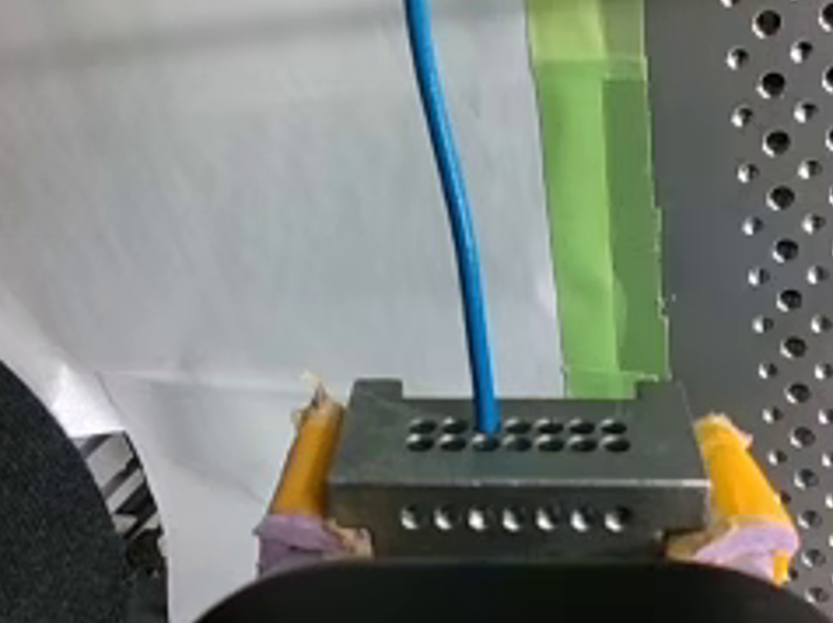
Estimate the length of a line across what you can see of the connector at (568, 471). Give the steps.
Actual span ~ 4.3 cm
Endpoints: (334, 466), (705, 475)
Span in pixels = sqrt((705 - 334)**2 + (475 - 466)**2) = 371 px
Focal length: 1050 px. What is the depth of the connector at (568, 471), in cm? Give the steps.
Depth = focal length * actual span / span in pixels = 1050 * 4.3 / 371 = 12.2 cm
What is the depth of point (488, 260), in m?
0.41
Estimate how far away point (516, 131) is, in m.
0.38
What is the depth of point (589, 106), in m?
0.37
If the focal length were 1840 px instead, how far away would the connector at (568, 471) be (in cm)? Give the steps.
Depth = focal length * actual span / span in pixels = 1840 * 4.3 / 371 = 21.3 cm
